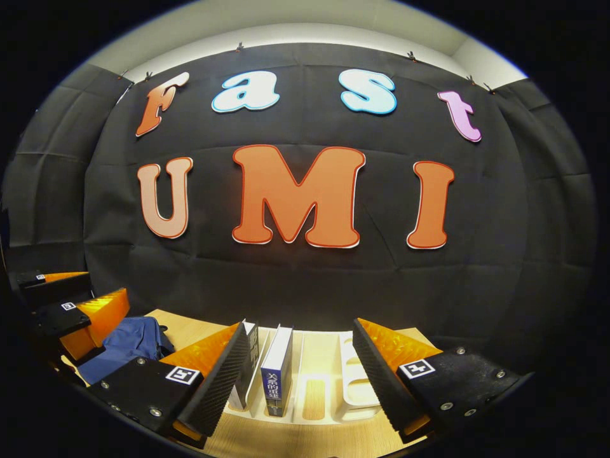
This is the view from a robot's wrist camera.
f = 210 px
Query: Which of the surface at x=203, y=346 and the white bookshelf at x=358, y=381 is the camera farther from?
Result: The white bookshelf at x=358, y=381 is further away.
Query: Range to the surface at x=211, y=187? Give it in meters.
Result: It's 0.555 metres away.
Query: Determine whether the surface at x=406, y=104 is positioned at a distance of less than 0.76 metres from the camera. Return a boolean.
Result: true
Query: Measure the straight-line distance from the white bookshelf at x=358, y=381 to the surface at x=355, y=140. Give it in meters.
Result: Around 0.643 metres, point to point.
